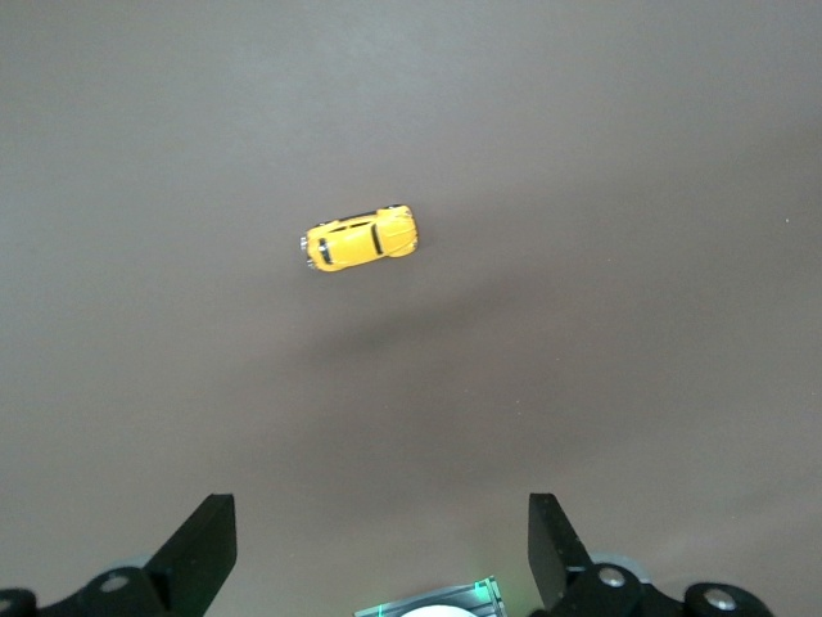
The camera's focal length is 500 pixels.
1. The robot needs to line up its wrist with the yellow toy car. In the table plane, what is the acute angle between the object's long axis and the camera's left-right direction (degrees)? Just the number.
14
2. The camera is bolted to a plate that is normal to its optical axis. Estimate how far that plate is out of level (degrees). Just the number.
19
